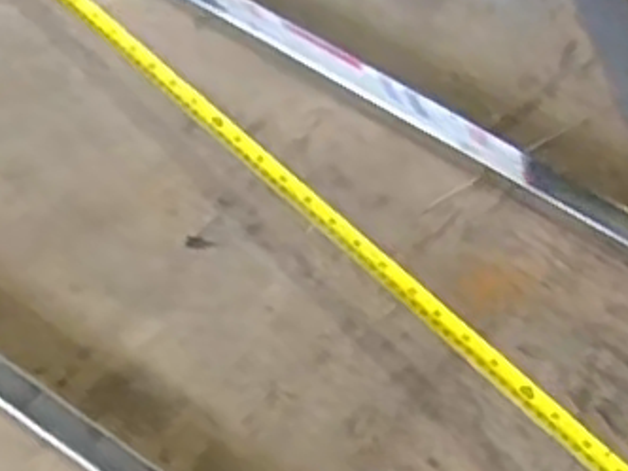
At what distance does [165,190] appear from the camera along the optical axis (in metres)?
0.863

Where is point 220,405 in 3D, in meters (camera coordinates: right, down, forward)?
(-0.064, 0.119, 0.767)

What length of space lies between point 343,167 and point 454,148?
8.8 cm

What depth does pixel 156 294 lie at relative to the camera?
81.4 centimetres

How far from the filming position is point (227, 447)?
2.462ft

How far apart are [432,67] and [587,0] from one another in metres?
0.145

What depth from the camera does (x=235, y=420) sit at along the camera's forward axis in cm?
76.0

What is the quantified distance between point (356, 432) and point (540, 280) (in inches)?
6.84

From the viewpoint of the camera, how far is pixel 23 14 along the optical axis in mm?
961

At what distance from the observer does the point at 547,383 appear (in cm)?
74.0

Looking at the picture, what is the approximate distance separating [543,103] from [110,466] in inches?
16.86

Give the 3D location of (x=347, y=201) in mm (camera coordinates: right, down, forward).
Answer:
(26, -26, 839)

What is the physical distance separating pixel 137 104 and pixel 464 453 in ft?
1.292

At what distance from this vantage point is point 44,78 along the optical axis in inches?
36.44

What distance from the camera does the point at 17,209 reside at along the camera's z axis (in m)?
0.863

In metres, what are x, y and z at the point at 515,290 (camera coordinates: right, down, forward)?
(0.146, 0.039, 0.779)

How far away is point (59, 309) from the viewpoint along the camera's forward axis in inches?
32.06
